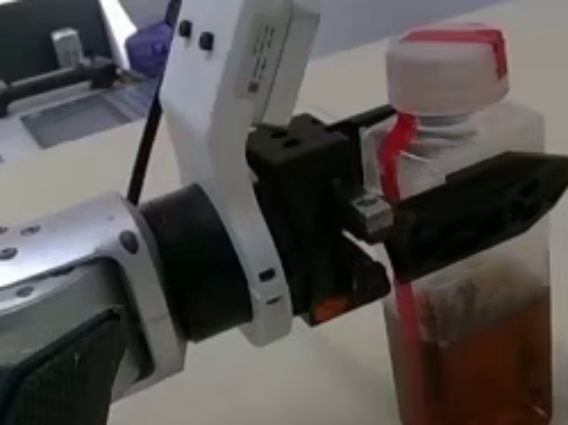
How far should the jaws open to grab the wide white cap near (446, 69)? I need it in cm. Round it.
roughly 3 centimeters
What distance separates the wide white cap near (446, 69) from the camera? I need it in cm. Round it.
Around 26 centimeters.
